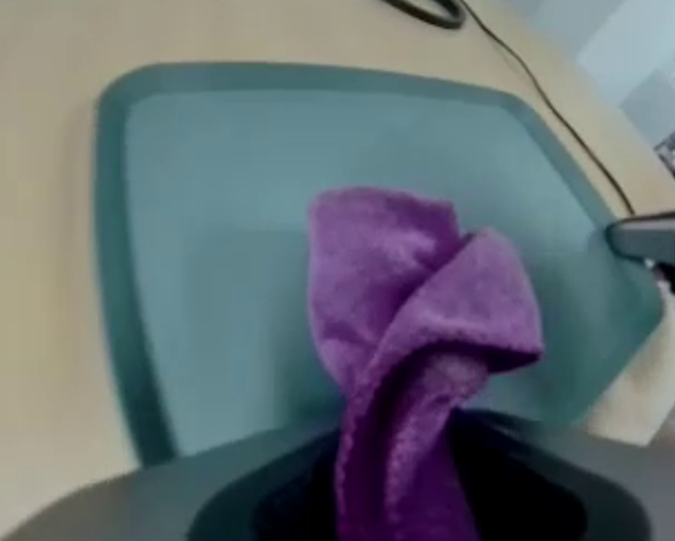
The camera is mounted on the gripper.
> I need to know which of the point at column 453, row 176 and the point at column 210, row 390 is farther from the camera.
point at column 453, row 176
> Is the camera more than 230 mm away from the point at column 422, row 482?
no
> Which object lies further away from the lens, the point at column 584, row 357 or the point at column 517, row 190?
point at column 517, row 190
